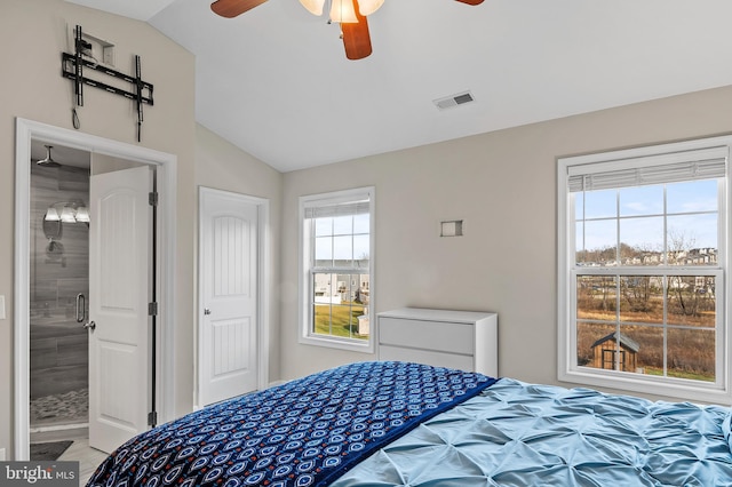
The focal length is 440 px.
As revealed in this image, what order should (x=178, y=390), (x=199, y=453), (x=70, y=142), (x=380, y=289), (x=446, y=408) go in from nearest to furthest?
(x=199, y=453) < (x=446, y=408) < (x=70, y=142) < (x=178, y=390) < (x=380, y=289)

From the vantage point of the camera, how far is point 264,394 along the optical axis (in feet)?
6.01

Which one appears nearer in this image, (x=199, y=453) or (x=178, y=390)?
(x=199, y=453)

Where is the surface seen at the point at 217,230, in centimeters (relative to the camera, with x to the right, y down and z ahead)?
(-146, -13, 436)

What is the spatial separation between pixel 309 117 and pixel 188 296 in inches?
70.7

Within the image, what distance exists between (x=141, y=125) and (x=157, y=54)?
0.51 metres

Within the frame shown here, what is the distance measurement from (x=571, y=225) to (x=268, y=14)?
2.57 metres

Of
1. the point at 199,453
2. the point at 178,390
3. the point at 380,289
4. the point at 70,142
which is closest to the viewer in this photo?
the point at 199,453

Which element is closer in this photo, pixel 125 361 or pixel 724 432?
pixel 724 432

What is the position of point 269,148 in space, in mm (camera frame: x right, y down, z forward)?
(-975, -964, 4465)

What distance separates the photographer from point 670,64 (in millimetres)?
2631

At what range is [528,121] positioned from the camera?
3396 mm

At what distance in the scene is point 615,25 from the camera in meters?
2.43

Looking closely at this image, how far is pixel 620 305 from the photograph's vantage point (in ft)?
10.4

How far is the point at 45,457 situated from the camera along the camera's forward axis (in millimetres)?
3057

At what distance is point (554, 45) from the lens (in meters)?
2.62

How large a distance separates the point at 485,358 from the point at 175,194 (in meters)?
2.52

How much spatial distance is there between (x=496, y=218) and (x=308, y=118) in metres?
1.81

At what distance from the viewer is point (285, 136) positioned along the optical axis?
4.19 m

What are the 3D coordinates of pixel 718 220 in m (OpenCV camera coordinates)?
(2.25, -0.15, 2.82)

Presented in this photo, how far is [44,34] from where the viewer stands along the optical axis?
2363 millimetres

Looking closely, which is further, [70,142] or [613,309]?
[613,309]

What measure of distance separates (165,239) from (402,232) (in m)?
2.05
